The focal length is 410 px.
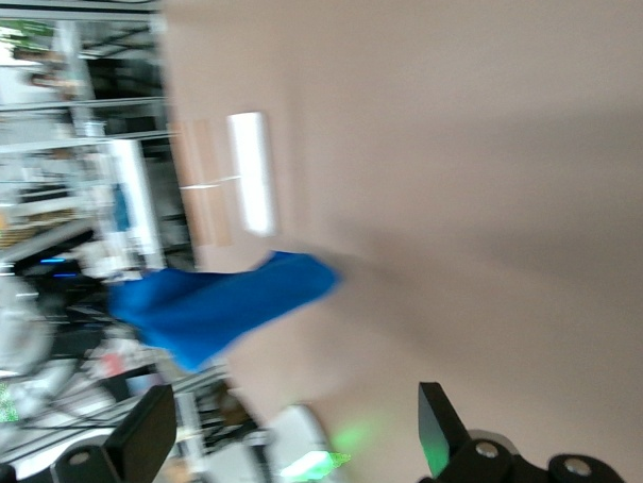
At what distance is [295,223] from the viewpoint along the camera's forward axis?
0.687m

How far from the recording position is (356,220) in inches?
21.84

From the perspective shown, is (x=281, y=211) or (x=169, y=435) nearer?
(x=169, y=435)

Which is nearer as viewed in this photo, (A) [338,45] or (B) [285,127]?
(A) [338,45]

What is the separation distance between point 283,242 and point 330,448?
411 mm

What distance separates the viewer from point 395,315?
53.9cm

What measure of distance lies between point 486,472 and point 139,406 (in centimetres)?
10.3

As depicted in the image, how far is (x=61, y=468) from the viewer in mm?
100

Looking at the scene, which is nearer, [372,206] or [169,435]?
[169,435]

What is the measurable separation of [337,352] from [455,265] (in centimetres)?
32.5

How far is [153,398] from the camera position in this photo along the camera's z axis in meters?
0.136

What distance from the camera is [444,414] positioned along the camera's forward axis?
123 mm

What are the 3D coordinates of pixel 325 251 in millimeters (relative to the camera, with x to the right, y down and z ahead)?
(7, 16, 640)

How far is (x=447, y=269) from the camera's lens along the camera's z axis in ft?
1.446

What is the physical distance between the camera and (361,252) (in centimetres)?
56.6

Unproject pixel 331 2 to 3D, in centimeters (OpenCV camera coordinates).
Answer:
(1.1, -28.1, 47.9)

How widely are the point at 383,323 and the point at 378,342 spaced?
3.6cm

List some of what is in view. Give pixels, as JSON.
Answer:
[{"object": "towel", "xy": [214, 303]}]
